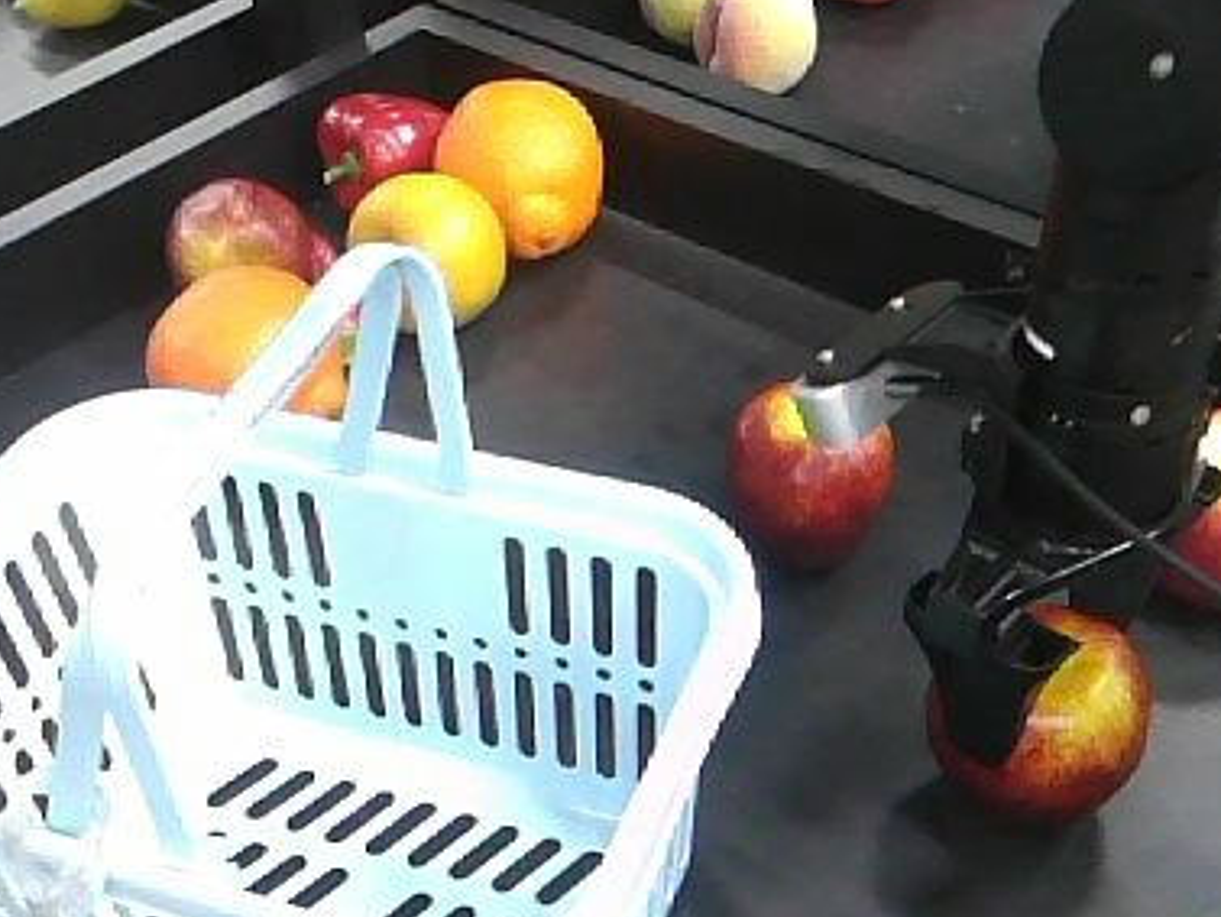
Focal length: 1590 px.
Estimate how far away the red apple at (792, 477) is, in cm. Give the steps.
True size ≈ 6.8 cm
Opposite edges: (728, 449), (877, 514)
Size in pixels = √((877 - 728)² + (514 - 449)²) = 163 px
Distance from the camera = focal length × true size / size in pixels = 1590 × 6.8 / 163 = 66.3 cm
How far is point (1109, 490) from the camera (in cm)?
49.4
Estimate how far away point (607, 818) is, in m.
0.611
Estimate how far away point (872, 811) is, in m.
0.618
